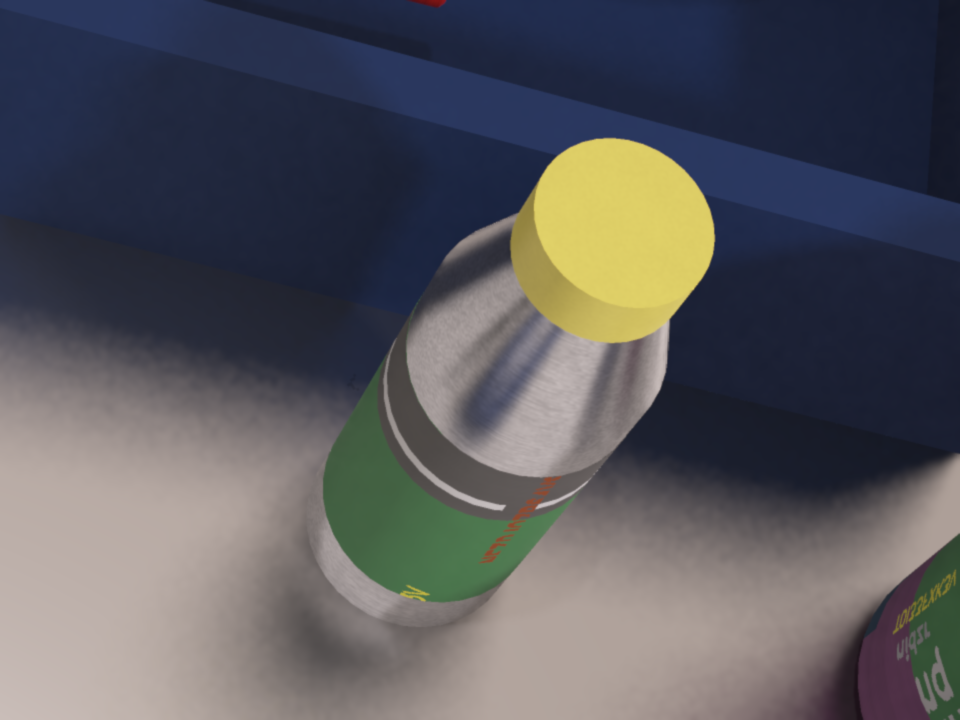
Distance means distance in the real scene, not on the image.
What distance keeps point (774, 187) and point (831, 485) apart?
0.09 m

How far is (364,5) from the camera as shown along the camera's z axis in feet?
1.92

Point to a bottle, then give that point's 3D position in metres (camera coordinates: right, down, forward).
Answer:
[510,385], at (0.005, 0.004, 0.443)

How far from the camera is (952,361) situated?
0.55 metres

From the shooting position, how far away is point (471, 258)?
1.472ft

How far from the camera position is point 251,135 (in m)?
0.51

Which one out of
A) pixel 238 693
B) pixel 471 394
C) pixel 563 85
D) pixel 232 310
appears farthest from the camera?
pixel 563 85

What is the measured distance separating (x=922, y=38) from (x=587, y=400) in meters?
0.22

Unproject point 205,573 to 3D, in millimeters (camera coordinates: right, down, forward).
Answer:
(-53, 42, 525)

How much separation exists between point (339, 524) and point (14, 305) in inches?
3.21

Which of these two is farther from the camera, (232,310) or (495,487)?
(232,310)

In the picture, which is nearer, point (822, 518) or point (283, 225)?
point (283, 225)

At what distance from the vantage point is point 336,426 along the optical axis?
546mm

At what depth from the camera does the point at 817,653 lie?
555 mm

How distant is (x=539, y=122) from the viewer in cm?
49.9

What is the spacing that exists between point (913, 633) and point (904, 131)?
0.14m

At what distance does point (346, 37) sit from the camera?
1.908 feet

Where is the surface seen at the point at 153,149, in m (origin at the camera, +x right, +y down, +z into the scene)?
(-0.062, -0.040, 0.514)
